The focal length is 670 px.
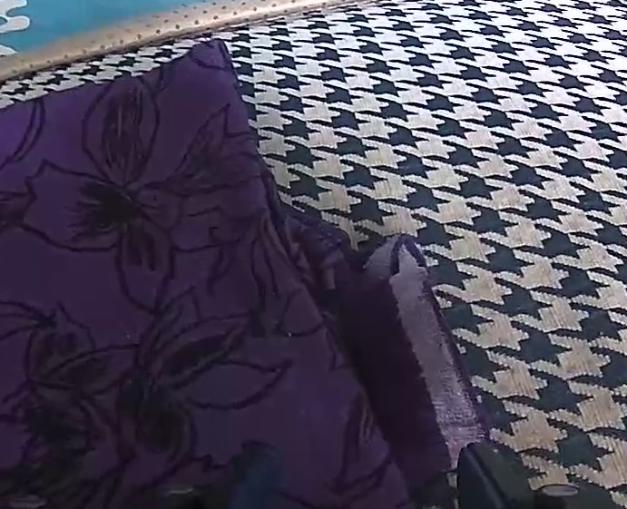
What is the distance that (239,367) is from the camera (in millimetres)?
204

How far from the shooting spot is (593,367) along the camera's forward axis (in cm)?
22.1

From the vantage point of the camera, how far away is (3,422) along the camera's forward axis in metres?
0.179

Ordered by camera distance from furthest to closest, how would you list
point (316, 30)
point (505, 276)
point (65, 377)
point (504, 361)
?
point (316, 30)
point (505, 276)
point (504, 361)
point (65, 377)

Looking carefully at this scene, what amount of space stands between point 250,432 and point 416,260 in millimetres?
90

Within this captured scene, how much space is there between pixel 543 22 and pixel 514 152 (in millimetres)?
138

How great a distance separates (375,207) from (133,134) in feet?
0.369

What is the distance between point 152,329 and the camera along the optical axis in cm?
21.2

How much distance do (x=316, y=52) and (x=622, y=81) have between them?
17.8cm

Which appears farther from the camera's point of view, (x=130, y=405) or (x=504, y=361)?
(x=504, y=361)

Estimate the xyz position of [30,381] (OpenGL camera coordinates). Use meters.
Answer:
(-0.087, -0.037, -0.190)

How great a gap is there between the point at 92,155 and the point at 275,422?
0.154 metres

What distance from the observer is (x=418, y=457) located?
19.7 cm

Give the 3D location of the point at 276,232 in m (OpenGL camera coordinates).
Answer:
(-0.013, 0.008, -0.238)

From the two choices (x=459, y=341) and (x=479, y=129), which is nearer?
(x=459, y=341)

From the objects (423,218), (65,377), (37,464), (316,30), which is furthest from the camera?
(316,30)

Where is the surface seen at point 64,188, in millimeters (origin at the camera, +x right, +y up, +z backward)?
(-103, 28, -267)

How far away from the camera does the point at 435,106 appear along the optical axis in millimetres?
340

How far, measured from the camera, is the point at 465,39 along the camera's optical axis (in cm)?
38.3

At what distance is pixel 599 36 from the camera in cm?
37.4

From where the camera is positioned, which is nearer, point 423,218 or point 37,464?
point 37,464

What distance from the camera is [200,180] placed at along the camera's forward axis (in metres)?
0.272

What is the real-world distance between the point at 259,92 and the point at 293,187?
83 millimetres
